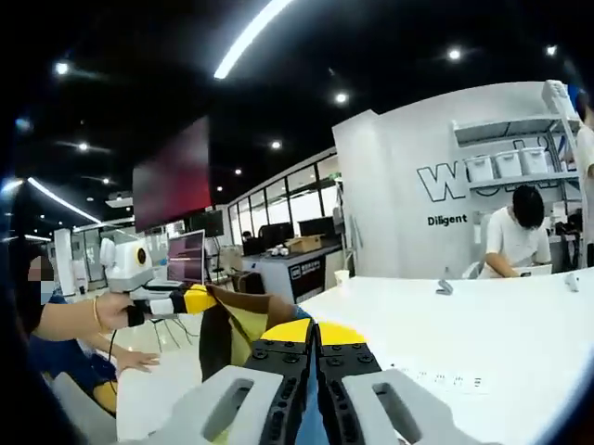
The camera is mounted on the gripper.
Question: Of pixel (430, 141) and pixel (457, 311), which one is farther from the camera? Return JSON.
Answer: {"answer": "pixel (430, 141)"}

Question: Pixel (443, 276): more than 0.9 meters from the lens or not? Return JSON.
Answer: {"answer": true}

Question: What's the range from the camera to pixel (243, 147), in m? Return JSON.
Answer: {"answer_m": 3.46}

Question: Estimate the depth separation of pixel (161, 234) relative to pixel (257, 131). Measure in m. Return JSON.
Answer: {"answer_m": 1.37}

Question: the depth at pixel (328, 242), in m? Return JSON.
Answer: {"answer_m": 2.68}

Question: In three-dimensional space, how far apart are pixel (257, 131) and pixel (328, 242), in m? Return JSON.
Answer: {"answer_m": 2.23}

